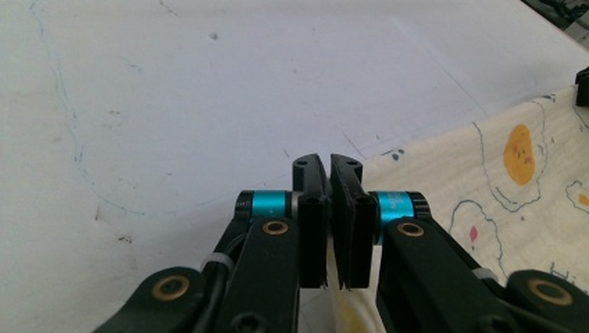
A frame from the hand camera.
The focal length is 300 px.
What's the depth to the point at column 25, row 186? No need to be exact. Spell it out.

twelve centimetres

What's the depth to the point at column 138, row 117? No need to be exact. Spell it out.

fifteen centimetres

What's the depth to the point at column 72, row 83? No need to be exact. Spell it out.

fifteen centimetres

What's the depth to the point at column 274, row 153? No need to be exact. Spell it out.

sixteen centimetres

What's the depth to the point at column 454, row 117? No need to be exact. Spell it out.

twenty-three centimetres

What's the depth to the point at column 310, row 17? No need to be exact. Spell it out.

twenty-five centimetres

